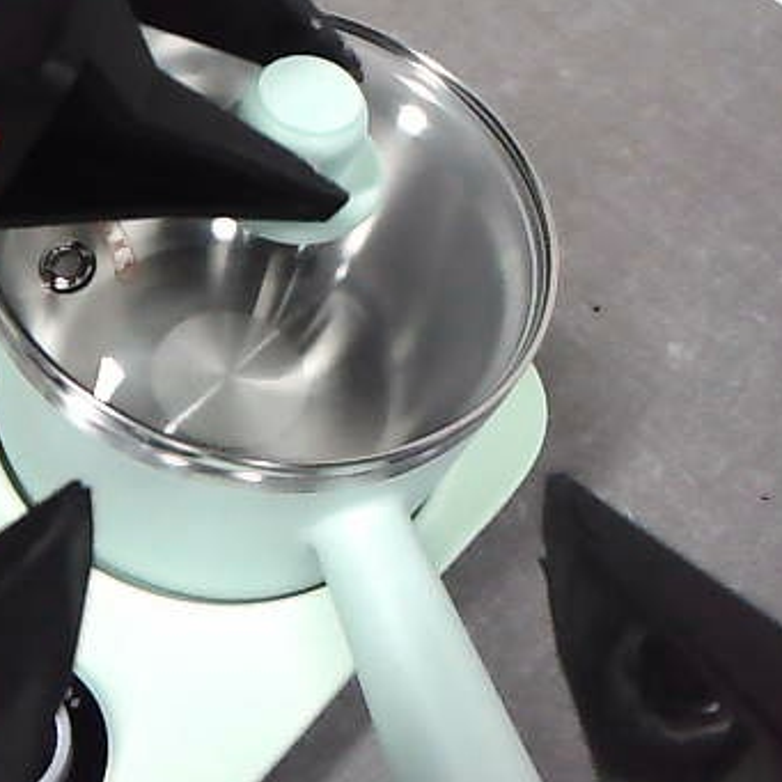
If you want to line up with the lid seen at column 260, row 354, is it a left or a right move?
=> With the gripper as reference, the lid seen at column 260, row 354 sits to the left.
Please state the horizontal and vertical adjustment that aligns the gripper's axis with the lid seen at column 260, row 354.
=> To line the gripper up with the lid seen at column 260, row 354 in its own frame, it should move 0.020 m left and 0.084 m down.
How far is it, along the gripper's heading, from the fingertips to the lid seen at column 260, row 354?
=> For the fingertips to be even with the lid seen at column 260, row 354, the arm must advance 0.214 m.
